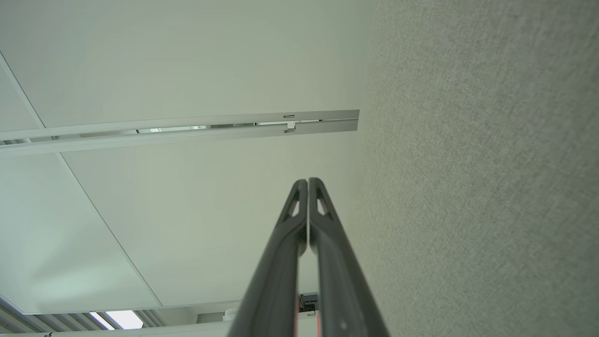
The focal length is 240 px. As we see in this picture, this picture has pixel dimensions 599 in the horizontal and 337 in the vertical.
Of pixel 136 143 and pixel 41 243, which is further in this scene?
pixel 41 243

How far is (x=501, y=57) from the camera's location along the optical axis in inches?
5.23

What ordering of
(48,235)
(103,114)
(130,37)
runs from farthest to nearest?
(48,235) > (103,114) > (130,37)

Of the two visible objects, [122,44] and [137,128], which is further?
[137,128]

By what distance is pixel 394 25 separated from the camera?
0.260m

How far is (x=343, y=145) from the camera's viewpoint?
2.705 ft

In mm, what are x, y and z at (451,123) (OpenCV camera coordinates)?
(115, -34, 177)

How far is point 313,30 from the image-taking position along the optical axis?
2.037 feet

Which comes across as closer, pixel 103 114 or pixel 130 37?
pixel 130 37

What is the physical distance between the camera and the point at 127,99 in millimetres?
693

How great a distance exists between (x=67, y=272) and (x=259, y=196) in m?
1.063

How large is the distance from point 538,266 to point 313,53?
656 mm

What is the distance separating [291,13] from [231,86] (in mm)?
257

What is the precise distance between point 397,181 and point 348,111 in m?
0.531

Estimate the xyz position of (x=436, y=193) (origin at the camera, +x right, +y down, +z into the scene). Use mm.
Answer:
(116, 22, 198)

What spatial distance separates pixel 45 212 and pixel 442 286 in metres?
1.328

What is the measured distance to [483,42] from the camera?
0.472 feet

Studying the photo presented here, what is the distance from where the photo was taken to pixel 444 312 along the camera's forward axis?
0.196m

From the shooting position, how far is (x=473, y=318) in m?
0.165

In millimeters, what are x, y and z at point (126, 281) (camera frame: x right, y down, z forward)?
(-872, 568, 1162)

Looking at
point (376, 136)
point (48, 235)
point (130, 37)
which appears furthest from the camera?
point (48, 235)

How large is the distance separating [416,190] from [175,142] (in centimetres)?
76.4

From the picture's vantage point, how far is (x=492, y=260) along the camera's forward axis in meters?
0.149
